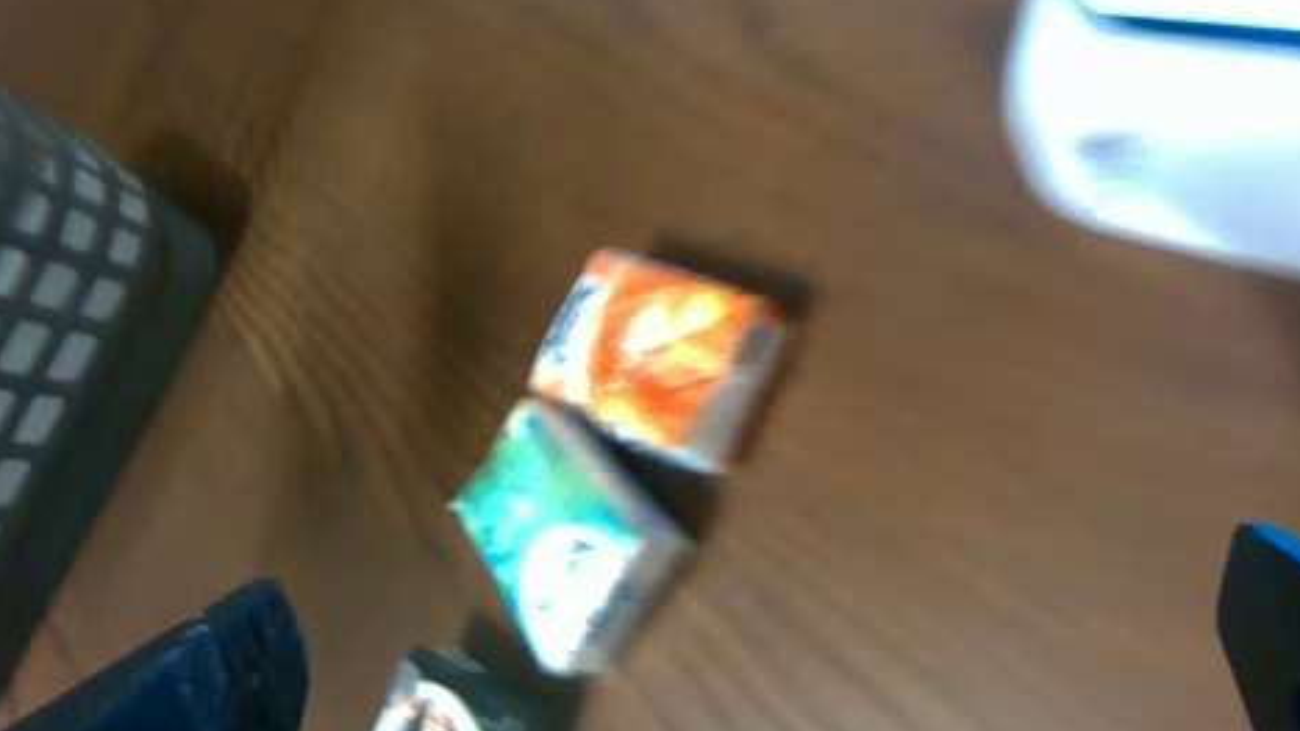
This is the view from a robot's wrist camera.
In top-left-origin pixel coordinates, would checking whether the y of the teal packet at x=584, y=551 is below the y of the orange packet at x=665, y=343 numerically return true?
no
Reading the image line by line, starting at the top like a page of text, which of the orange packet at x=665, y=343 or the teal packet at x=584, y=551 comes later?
the teal packet
